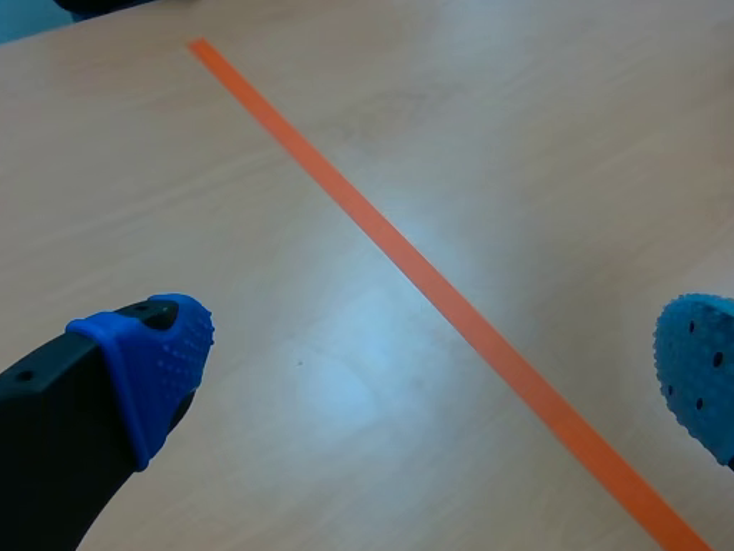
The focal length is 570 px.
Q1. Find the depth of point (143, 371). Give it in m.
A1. About 0.094 m

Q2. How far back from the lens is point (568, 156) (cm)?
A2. About 42.9 cm

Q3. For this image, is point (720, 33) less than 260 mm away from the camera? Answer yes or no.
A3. No

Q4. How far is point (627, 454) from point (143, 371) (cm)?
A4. About 28.3 cm

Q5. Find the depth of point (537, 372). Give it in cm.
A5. About 32.6 cm

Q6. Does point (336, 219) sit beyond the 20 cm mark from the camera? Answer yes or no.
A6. Yes

